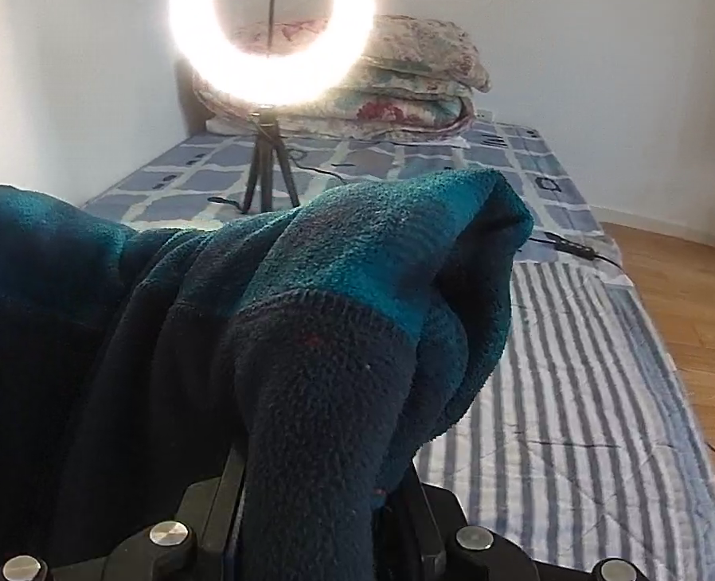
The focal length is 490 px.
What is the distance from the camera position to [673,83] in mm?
1458

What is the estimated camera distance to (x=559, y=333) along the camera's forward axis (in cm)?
56.0

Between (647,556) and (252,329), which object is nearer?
(252,329)

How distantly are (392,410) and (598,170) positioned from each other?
1.903 metres

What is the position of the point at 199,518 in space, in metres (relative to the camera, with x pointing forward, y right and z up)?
(0.076, -0.027, -0.040)

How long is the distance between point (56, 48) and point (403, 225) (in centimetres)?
98.2

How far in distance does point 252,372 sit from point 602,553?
0.374 metres

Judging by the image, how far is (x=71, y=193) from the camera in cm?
86.9

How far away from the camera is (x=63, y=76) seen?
2.554ft

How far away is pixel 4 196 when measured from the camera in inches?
6.45

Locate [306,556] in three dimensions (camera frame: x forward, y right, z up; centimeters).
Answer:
(6.8, -0.7, -4.1)

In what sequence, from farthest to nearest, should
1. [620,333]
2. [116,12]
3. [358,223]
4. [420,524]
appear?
[116,12] > [620,333] > [358,223] > [420,524]

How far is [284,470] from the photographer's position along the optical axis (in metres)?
0.075

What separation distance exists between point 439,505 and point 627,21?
1.906 meters

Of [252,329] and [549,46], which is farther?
[549,46]

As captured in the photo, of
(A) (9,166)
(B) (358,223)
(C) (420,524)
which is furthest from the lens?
(A) (9,166)

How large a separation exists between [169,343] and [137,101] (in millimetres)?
1118

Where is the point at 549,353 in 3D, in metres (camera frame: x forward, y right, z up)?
(0.528, 0.220, -0.070)

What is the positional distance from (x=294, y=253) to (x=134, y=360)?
0.240ft

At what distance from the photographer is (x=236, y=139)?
123.1 cm

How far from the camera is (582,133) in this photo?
1.626 metres

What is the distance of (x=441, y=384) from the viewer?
9.9cm
